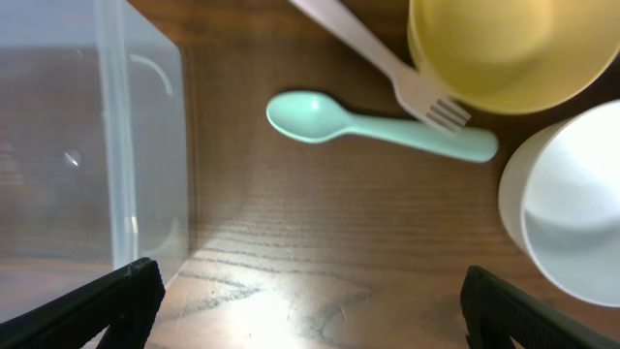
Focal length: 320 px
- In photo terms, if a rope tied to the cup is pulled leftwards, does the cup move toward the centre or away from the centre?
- Toward the centre.
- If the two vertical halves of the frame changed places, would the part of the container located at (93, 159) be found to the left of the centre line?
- No.
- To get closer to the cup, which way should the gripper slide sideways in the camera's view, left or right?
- Right.
